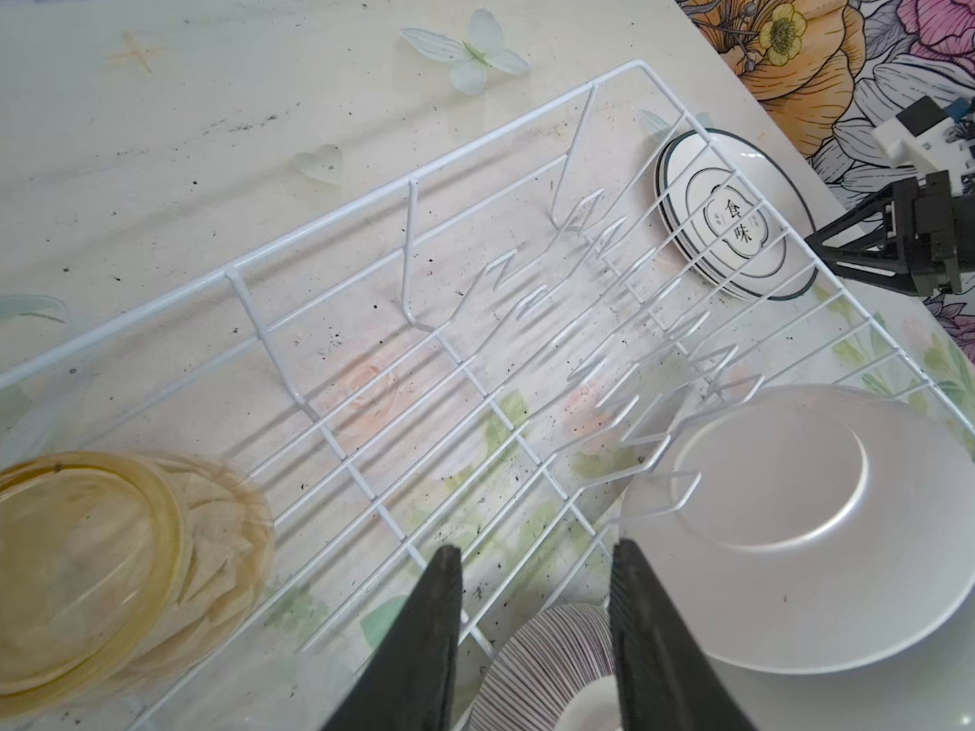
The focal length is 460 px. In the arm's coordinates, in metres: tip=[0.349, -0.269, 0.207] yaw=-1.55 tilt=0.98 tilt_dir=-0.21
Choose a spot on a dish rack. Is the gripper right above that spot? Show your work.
Dish rack: pixel (476, 432)
Spot straight below the gripper: (420, 567)
Gap right in the picture ~ 0.027 m
Gap up in the picture ~ 0.073 m
Picture right, in the arm's axes = (cos(yaw), sin(yaw)) = (cos(-1.55), sin(-1.55)) = (0.021, -1.000)
Picture up, in the arm's axes = (-sin(yaw), cos(yaw)) = (1.000, 0.021)
Move = gap right * picture right + gap up * picture up = 0.027 * (0.021, -1.000) + 0.073 * (1.000, 0.021) = (0.074, -0.025) m
Target = tip + move = (0.349, -0.269) + (0.074, -0.025) = (0.423, -0.294) m
Length of the move = sqrt(0.074**2 + (-0.025)**2) = 0.078 m
Lined up (within 0.02 m)? 0.078 >= 0.02, so no
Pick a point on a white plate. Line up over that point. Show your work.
White plate: pixel (820, 553)
Spot straight below the gripper: (420, 567)
Gap right in the picture ~ 0.156 m
Gap up in the picture ~ 0.005 m
Picture right, in the arm's axes = (cos(yaw), sin(yaw)) = (cos(-1.55), sin(-1.55)) = (0.021, -1.000)
Picture up, in the arm's axes = (-sin(yaw), cos(yaw)) = (1.000, 0.021)
Move = gap right * picture right + gap up * picture up = 0.156 * (0.021, -1.000) + 0.005 * (1.000, 0.021) = (0.008, -0.156) m
Target = tip + move = (0.349, -0.269) + (0.008, -0.156) = (0.357, -0.425) m
Length of the move = sqrt(0.008**2 + (-0.156)**2) = 0.156 m
Lined up before moving (within 0.02 m)? 0.156 >= 0.02, so no
